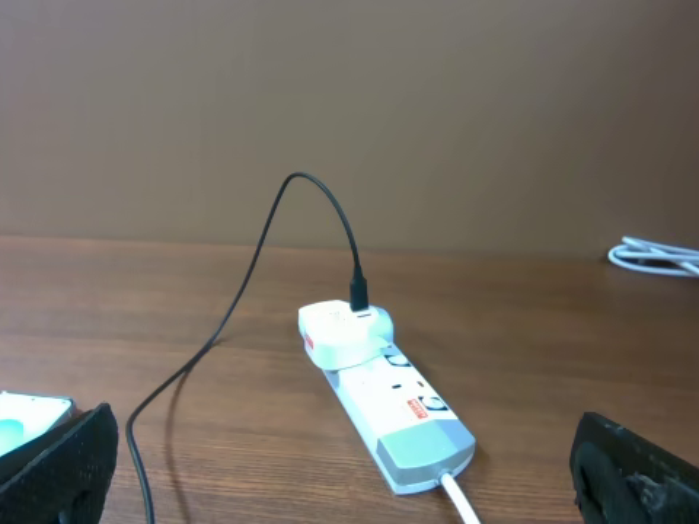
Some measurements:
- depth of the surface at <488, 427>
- Close to 14.0 inches.
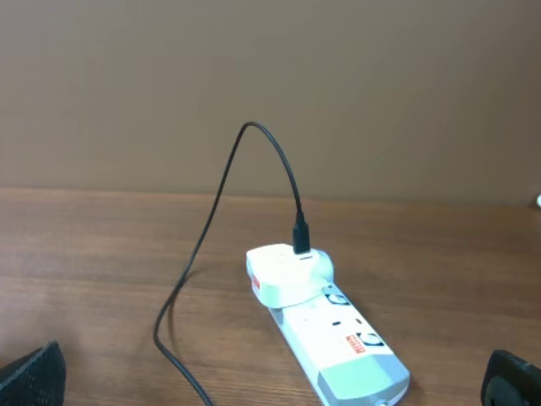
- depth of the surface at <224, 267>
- Close to 18.7 inches.
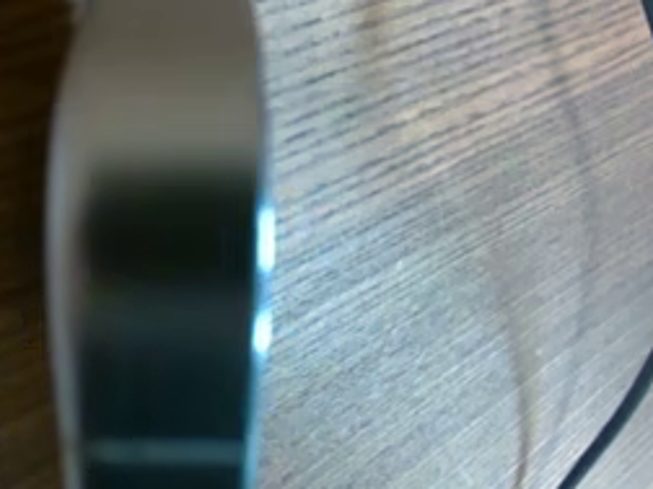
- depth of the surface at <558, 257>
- Close to 8.8 inches.
